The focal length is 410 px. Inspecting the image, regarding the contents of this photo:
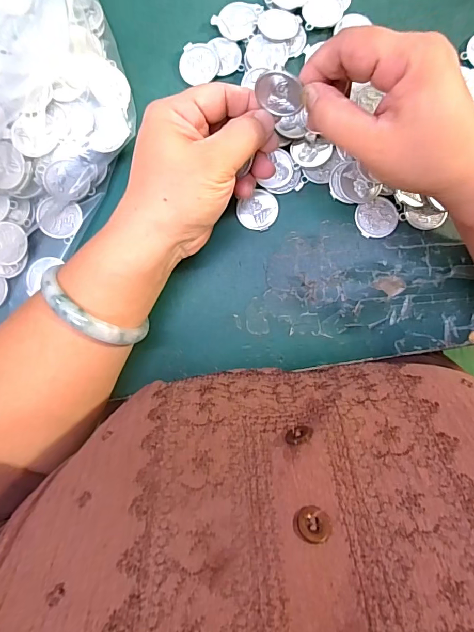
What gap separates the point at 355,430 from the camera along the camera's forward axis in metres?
0.195

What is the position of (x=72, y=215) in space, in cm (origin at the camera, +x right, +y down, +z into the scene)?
(-11.6, -7.2, 28.9)

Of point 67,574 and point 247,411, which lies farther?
point 247,411

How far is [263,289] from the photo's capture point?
287 mm

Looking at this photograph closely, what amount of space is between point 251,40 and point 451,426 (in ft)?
0.916

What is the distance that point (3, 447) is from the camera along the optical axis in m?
0.228

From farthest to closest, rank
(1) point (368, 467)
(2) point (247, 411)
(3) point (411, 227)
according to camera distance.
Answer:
1. (3) point (411, 227)
2. (2) point (247, 411)
3. (1) point (368, 467)

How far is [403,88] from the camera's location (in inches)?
7.02

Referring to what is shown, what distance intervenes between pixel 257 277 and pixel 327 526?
0.163 metres

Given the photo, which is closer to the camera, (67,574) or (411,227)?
(67,574)

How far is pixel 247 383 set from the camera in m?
0.236

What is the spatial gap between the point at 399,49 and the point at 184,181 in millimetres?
120

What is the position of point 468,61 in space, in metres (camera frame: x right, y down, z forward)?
(0.168, -0.184, 0.270)

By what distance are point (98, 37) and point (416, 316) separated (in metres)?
0.304

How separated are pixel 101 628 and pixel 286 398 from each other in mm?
118

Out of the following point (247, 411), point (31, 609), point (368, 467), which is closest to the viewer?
point (31, 609)

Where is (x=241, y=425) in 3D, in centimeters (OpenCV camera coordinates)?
(0.3, 5.2, 20.6)

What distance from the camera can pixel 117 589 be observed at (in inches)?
6.17

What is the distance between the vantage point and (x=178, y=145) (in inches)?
8.22

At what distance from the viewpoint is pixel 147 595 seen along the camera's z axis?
0.154m

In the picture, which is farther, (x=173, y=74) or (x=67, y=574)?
(x=173, y=74)

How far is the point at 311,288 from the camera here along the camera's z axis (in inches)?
11.16

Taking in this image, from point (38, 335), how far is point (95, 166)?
125 mm
